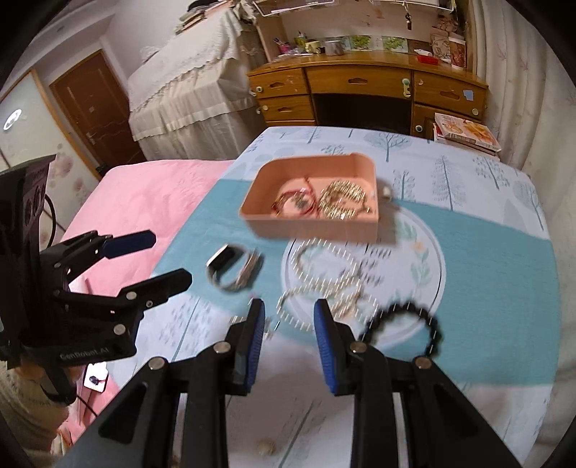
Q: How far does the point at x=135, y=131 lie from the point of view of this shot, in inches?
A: Estimated at 62 in.
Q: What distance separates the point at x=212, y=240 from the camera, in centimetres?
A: About 34 cm.
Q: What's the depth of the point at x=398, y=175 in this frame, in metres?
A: About 0.31 m.
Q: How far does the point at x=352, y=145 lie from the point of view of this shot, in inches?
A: Depth: 15 in.
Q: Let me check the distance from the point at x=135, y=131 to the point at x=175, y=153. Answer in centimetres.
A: ~69 cm
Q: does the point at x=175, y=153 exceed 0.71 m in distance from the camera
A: Yep.
